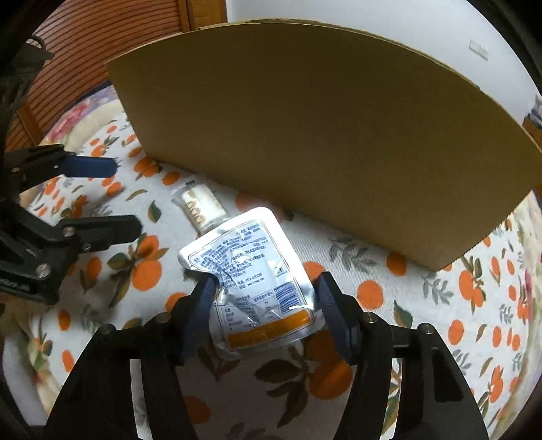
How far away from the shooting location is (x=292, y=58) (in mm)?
62

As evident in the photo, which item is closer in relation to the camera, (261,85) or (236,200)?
(261,85)

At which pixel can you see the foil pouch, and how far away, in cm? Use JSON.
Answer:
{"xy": [252, 277], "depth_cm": 11.4}

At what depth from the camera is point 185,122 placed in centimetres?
12.5

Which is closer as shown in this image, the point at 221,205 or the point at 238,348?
the point at 238,348

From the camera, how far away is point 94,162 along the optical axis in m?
0.130

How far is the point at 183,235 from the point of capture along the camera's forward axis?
147 mm

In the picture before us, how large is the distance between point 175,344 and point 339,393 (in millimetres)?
95

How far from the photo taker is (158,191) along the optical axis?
172 mm

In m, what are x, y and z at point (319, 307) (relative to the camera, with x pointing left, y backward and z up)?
(-0.032, -0.113, -0.049)

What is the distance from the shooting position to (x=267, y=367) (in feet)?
0.320

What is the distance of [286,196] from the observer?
0.143 m

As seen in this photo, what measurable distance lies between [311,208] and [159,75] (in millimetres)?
137

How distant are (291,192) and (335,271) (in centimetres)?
5.9

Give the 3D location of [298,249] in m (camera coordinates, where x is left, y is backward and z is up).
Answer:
(-0.023, -0.138, -0.017)

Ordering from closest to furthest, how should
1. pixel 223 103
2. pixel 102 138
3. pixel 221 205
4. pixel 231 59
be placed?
pixel 231 59 < pixel 223 103 < pixel 221 205 < pixel 102 138

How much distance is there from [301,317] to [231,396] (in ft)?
0.208

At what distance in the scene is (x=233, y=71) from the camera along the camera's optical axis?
0.077 m
